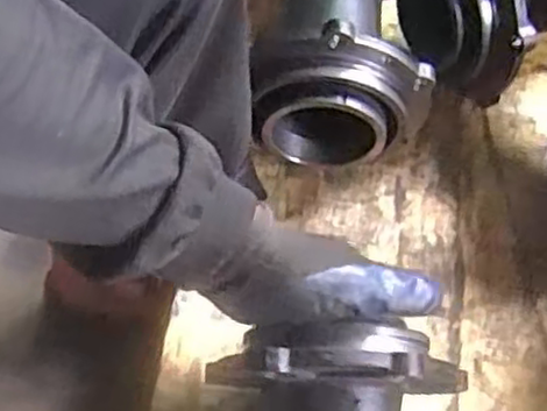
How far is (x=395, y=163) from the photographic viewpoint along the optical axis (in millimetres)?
717

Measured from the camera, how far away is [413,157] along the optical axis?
2.379ft

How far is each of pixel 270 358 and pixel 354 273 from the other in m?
0.07

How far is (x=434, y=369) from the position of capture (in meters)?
0.52

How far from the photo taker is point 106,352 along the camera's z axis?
787 millimetres

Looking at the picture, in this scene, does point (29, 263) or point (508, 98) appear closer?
point (508, 98)

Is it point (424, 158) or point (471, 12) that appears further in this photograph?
point (424, 158)

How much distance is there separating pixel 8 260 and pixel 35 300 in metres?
0.05

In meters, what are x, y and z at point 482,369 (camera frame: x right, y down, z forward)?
(0.161, 0.126, 0.644)

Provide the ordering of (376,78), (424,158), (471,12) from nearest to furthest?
(376,78) → (471,12) → (424,158)

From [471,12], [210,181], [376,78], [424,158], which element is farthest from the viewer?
[424,158]

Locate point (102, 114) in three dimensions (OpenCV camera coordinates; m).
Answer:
(-0.088, -0.047, 0.420)

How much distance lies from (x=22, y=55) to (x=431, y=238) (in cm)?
40.9

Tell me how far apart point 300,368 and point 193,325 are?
17.7 cm

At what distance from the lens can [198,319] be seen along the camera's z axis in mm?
653

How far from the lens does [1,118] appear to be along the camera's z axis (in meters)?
0.38

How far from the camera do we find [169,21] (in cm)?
43.4

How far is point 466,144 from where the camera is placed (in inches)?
28.81

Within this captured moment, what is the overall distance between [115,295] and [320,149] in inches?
8.65

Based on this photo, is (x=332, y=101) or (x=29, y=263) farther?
(x=29, y=263)

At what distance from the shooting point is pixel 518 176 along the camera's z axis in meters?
0.71

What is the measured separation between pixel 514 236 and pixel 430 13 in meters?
0.20

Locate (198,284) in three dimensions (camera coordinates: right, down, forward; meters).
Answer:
(-0.044, 0.046, 0.482)
